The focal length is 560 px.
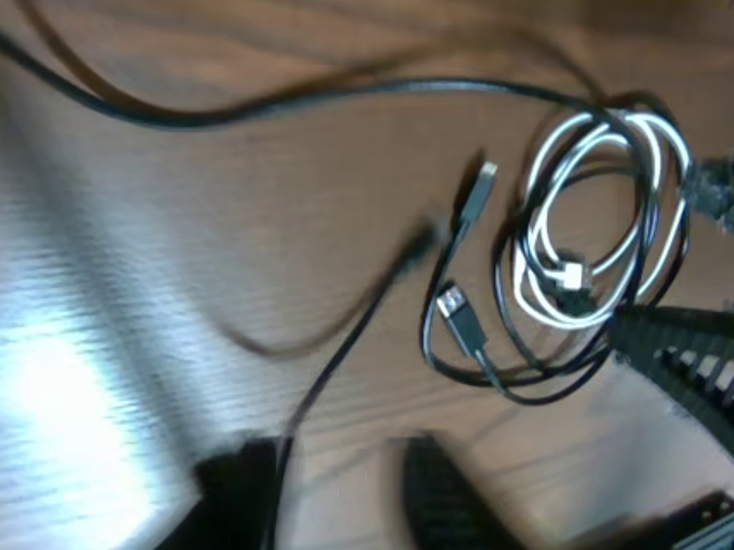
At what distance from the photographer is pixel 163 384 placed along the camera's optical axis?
0.741 ft

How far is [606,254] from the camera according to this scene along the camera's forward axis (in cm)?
32.8

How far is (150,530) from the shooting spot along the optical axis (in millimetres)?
251

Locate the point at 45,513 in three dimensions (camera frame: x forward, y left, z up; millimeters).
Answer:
(223, 132, -98)

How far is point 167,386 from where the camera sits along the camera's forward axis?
0.227m

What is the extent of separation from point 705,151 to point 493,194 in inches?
6.24

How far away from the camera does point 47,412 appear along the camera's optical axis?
207mm

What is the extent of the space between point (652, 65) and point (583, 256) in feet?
0.341

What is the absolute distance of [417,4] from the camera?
0.701 feet

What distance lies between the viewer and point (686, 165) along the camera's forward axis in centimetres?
32.7

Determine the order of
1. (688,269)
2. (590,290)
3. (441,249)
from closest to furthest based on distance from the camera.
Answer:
(441,249) → (590,290) → (688,269)

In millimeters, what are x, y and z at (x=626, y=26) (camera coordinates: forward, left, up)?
(268, -124, 119)

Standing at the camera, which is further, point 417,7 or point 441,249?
point 441,249

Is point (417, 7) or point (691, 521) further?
point (691, 521)

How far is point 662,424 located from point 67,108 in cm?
45.6

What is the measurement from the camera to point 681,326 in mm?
150

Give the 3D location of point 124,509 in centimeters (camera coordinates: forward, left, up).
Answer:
(24.1, 10.7, -10.3)

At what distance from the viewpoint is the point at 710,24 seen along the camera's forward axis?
0.295 metres

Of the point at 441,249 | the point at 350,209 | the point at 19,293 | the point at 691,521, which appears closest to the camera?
the point at 19,293

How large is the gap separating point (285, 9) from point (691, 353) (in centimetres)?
16.8

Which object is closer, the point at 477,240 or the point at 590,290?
the point at 477,240

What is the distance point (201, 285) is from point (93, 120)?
0.072m
